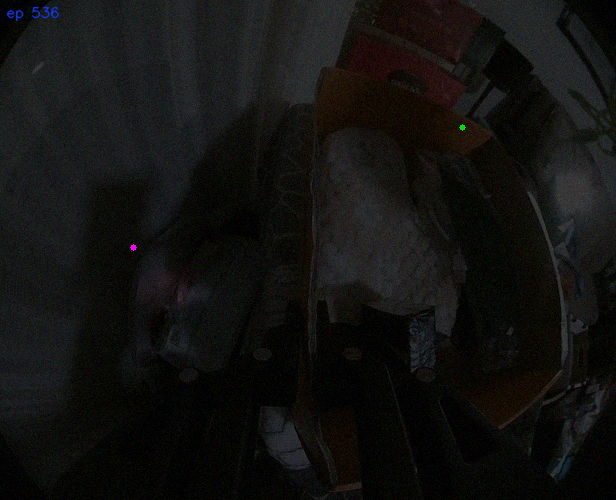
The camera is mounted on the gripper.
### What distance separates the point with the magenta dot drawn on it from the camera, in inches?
10.9

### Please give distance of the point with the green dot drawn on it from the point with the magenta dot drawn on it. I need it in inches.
18.6

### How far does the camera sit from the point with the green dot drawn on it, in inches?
8.5

